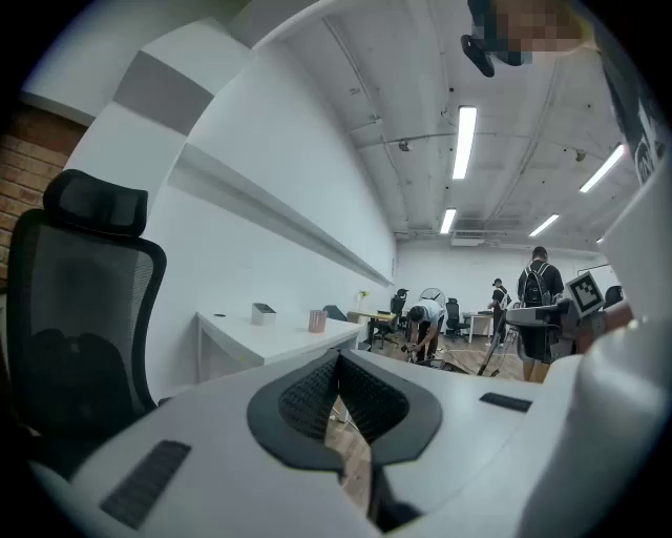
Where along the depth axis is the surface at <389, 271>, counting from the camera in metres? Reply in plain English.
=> Its depth is about 4.45 meters.
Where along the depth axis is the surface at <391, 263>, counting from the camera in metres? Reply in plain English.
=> Its depth is about 4.68 meters.
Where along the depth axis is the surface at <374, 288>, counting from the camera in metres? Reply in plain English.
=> Its depth is about 3.71 meters.
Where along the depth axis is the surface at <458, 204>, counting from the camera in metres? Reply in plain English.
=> Its depth is about 3.38 meters.
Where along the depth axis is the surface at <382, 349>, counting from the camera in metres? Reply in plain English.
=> Its depth is about 2.87 meters.
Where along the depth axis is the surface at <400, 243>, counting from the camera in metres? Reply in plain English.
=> Its depth is about 5.60 meters.
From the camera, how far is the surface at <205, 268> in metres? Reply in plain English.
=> Approximately 0.70 meters.
